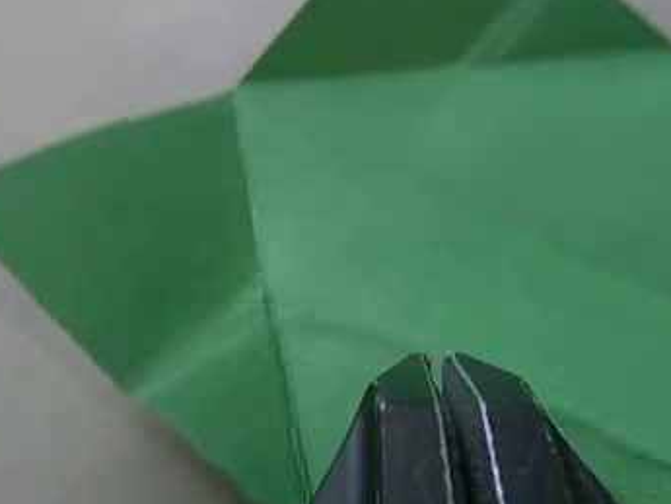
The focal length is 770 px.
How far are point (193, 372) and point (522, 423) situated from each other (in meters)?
0.06

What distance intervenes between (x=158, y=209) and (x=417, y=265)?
44mm

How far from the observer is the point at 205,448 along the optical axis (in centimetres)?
10.3

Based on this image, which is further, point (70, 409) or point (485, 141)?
point (485, 141)

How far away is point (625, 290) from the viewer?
0.406 feet

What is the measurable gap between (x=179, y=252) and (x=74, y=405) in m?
0.03

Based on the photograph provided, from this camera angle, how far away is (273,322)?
11.6cm

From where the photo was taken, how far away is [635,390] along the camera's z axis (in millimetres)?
108

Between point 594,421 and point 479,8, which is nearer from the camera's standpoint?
point 594,421

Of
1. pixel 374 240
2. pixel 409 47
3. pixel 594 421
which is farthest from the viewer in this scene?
pixel 409 47

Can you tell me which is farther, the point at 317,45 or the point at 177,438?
the point at 317,45

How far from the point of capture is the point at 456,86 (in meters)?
0.16

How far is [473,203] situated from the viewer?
0.459 ft

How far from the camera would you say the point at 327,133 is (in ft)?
0.50

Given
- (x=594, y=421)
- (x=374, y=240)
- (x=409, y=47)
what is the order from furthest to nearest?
(x=409, y=47), (x=374, y=240), (x=594, y=421)

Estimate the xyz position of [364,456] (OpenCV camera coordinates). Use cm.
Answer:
(0.3, 1.9, 6.9)

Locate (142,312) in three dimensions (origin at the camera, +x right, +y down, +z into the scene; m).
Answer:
(-0.029, 0.009, 0.117)

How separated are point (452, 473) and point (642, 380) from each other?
0.06 metres

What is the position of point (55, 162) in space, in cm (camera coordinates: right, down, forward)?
(-4.9, -1.5, 13.8)

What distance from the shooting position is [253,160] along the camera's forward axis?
0.474 ft

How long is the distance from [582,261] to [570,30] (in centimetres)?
7.0

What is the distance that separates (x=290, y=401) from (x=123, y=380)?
0.081 feet

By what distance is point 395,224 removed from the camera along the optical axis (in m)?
0.13
